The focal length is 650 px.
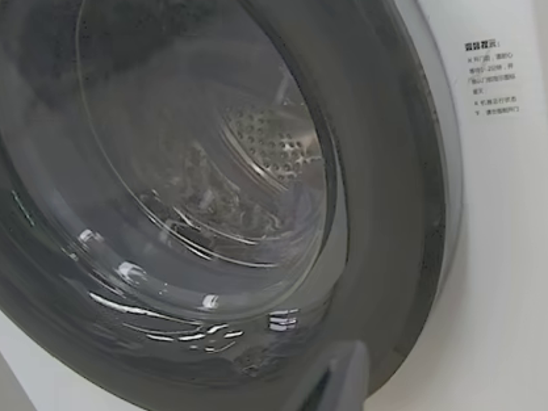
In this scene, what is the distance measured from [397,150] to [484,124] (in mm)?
61

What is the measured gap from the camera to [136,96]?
21.01 inches

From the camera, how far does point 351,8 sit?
355 mm

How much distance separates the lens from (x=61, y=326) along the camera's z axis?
23.14 inches

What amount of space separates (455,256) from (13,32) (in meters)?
0.359

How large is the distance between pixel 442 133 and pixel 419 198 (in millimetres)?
41

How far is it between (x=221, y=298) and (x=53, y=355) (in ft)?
0.553

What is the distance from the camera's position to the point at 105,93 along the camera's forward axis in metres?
0.549

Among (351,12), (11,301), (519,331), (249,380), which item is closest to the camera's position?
(351,12)

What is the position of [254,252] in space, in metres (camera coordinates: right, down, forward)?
(-0.012, 0.037, 0.518)

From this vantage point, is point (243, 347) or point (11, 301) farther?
point (11, 301)

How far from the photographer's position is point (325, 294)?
45.8cm

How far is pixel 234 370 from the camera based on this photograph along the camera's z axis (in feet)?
1.685

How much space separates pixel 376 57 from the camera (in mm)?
357

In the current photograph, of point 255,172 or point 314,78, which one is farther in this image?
point 255,172

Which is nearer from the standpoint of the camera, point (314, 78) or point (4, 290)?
point (314, 78)

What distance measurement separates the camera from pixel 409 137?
1.196ft

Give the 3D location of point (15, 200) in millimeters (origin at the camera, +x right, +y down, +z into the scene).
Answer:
(-193, -2, 582)

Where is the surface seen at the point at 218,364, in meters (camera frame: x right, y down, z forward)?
(-0.040, 0.124, 0.525)

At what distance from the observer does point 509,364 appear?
435 mm

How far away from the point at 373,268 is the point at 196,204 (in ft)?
0.600

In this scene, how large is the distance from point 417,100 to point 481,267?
0.435 feet

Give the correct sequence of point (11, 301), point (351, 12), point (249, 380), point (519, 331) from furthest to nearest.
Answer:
point (11, 301) → point (249, 380) → point (519, 331) → point (351, 12)
